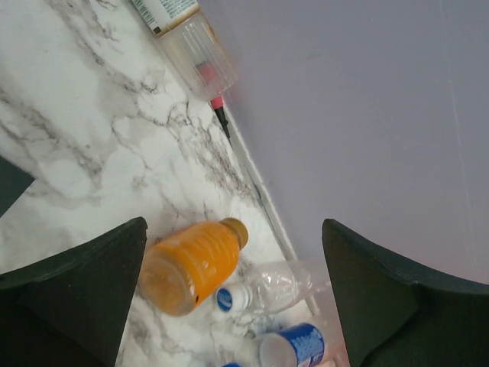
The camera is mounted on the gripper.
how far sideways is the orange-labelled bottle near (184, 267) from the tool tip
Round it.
4 centimetres to the left.
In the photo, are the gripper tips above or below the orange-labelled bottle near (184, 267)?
Above.
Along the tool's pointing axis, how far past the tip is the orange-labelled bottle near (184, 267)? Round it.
2 centimetres.
